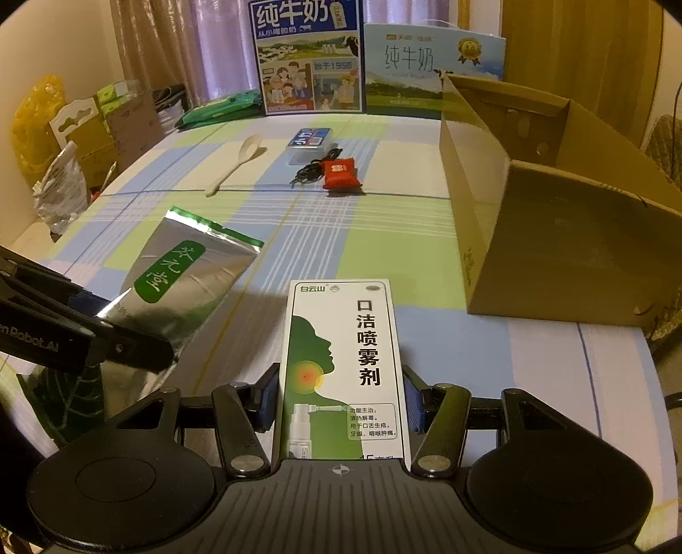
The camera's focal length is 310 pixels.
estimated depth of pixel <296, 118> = 0.589 metres
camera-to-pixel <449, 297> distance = 0.256 metres
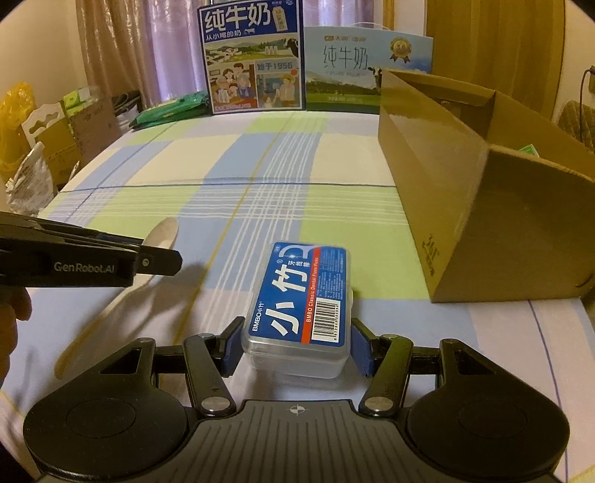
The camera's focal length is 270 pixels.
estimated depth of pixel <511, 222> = 0.136 metres
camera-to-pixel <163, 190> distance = 0.349 metres
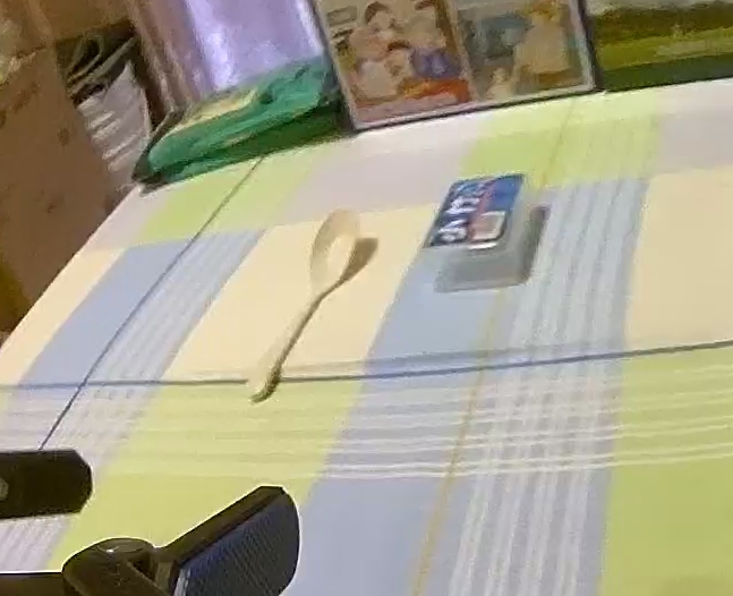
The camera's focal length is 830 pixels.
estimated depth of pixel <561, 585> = 0.311 metres
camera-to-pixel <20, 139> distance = 1.371 metres
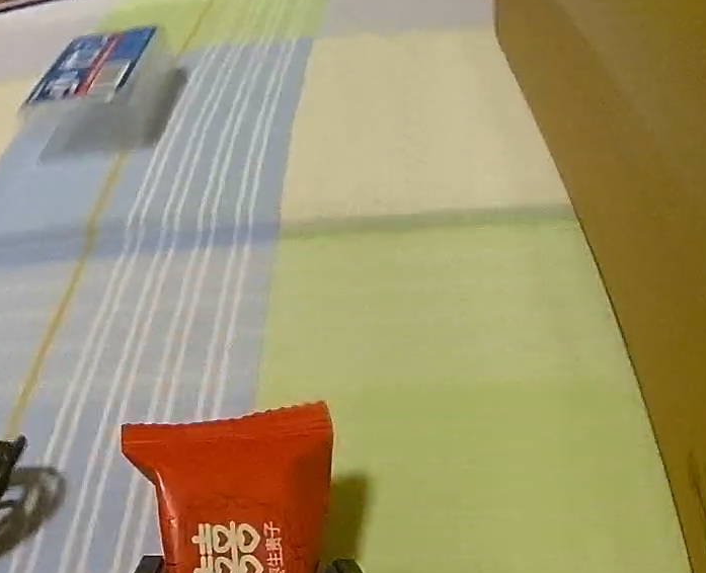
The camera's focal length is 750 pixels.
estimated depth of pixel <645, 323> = 0.197 metres
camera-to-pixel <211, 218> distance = 0.285 metres
